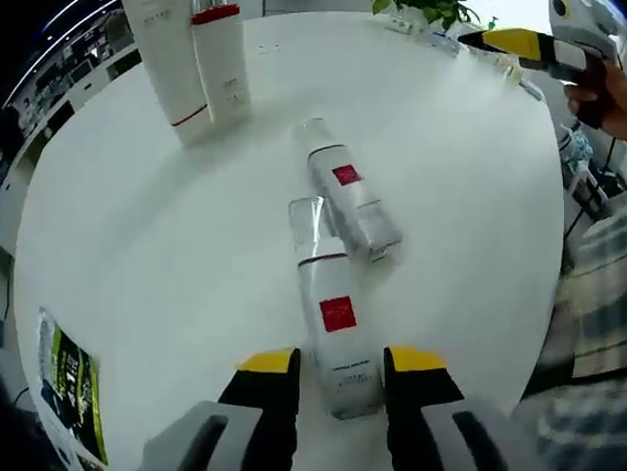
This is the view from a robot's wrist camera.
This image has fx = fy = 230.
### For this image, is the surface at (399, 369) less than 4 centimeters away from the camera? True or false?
False.

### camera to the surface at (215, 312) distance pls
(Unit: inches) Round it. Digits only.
5

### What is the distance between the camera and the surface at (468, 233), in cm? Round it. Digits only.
16

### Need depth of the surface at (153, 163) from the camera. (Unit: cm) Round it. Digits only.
20

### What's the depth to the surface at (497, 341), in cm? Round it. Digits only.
12

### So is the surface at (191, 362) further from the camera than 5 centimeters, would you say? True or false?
True.

